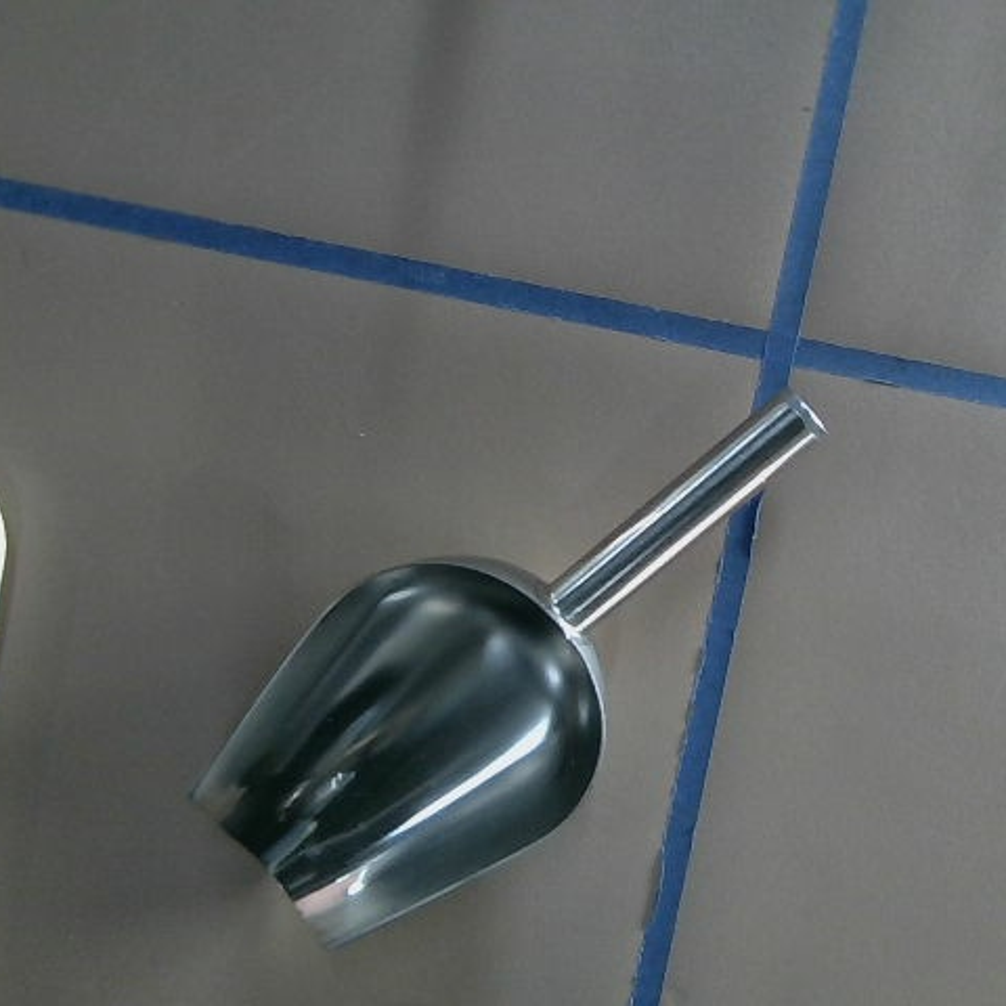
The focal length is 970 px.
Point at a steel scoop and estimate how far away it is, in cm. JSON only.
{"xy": [424, 734], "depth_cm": 30.3}
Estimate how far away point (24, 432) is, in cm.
32.8
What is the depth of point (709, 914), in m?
0.339
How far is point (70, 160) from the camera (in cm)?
32.4
